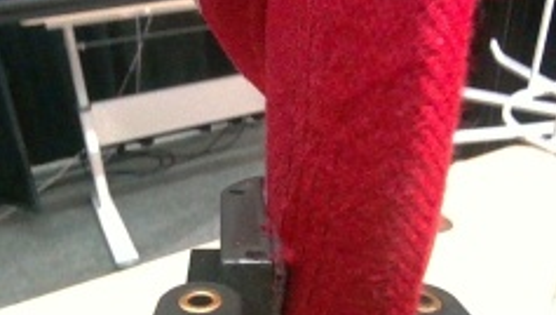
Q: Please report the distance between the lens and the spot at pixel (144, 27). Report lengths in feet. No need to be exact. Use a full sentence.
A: The distance between the camera and the spot at pixel (144, 27) comes out to 6 feet.
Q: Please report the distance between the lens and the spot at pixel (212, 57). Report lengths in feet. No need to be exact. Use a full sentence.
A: The distance between the camera and the spot at pixel (212, 57) comes out to 7 feet.
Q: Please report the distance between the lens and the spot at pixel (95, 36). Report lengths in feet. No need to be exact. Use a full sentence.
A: The distance between the camera and the spot at pixel (95, 36) comes out to 6 feet.
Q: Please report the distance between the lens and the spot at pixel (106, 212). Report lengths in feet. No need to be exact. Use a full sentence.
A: The distance between the camera and the spot at pixel (106, 212) comes out to 6 feet.
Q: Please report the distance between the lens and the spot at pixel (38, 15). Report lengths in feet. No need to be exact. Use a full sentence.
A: The distance between the camera and the spot at pixel (38, 15) comes out to 3 feet.
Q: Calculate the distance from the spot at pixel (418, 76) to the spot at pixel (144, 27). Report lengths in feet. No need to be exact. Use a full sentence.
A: Measured point to point, the spot at pixel (418, 76) and the spot at pixel (144, 27) are 6 feet apart.
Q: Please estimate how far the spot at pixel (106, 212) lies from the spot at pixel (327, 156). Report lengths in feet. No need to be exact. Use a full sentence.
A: The spot at pixel (106, 212) and the spot at pixel (327, 156) sit about 6 feet from each other.
